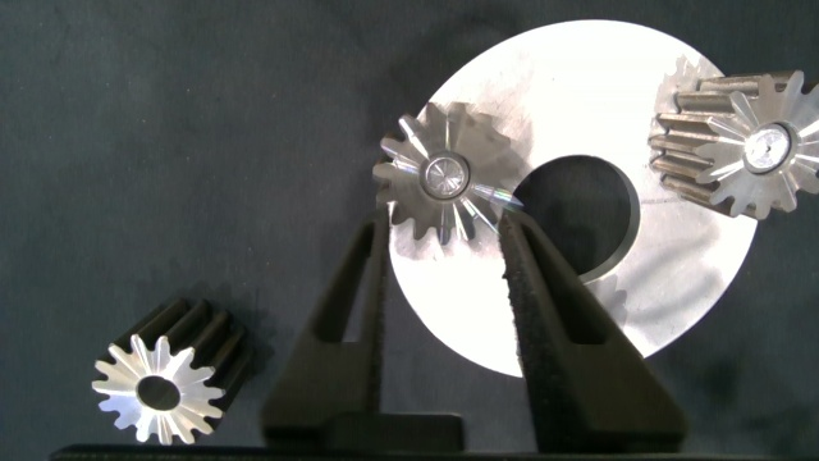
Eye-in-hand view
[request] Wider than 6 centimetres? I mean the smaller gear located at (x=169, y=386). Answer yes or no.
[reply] No
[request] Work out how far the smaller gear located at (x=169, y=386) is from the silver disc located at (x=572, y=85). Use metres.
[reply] Roughly 0.18 metres
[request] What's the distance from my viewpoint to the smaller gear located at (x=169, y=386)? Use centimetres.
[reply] Roughly 16 centimetres
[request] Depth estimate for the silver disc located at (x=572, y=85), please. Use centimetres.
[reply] Roughly 14 centimetres
